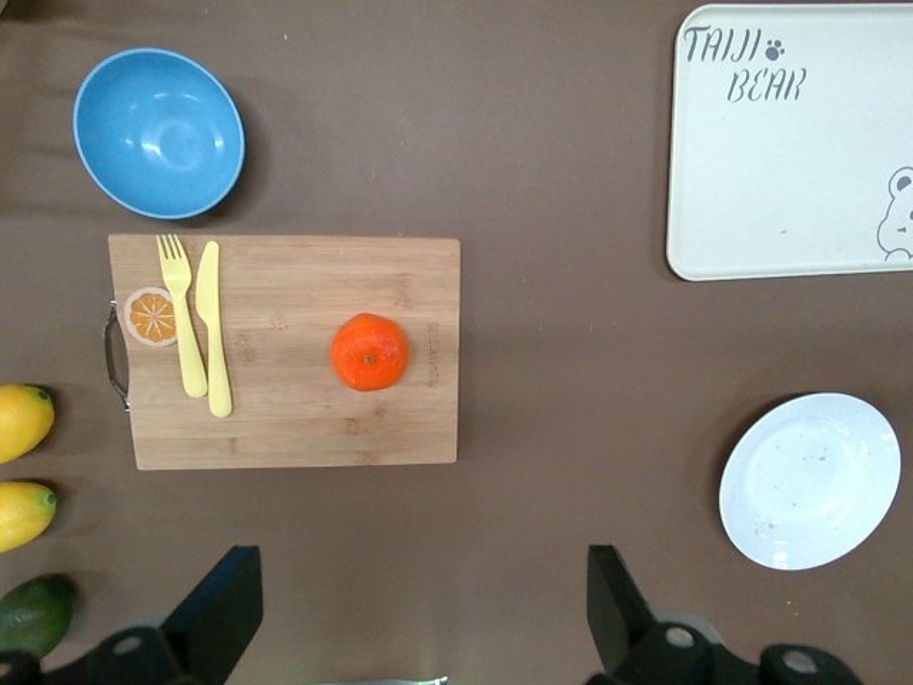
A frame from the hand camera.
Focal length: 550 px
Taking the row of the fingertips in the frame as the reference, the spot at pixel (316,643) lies below it.
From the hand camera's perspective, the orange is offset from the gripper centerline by 3.0 centimeters up.
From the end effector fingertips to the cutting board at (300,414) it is 43.2 centimeters.
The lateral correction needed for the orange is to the left.
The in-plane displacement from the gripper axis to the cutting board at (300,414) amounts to 15.6 centimeters left and 4.1 centimeters down.
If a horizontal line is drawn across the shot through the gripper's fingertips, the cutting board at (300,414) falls above it.
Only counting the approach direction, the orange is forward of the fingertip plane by 34.1 centimeters.
